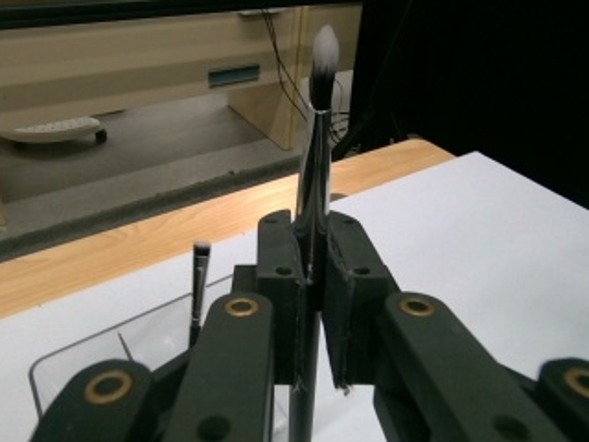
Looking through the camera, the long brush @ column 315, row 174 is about 0.09m away.
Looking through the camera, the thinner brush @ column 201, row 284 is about 0.22m away.
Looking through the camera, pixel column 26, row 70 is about 1.08m away.
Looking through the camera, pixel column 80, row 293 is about 0.34m away.
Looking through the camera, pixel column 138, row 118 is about 1.96m away.
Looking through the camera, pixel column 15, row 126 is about 1.15m away.
